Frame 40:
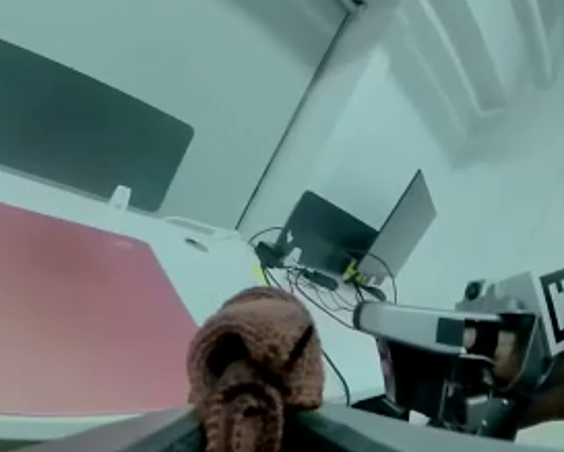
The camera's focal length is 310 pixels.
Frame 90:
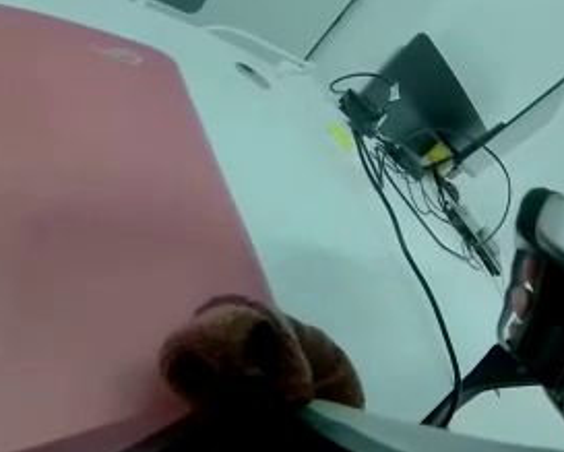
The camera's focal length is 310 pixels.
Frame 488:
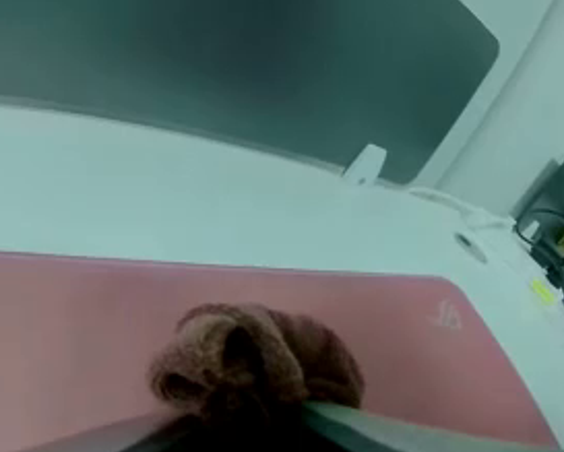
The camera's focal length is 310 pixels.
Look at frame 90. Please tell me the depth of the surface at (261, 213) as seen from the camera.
9 inches
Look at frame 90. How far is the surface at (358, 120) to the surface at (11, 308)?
21 inches
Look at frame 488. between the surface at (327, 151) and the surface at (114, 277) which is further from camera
The surface at (327, 151)
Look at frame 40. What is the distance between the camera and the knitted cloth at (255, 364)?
3 inches
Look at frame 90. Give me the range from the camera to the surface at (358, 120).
21 inches
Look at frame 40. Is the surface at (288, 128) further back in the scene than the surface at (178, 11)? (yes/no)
Yes
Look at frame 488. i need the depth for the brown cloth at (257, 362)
4 inches
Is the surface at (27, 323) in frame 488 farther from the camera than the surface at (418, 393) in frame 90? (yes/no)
No
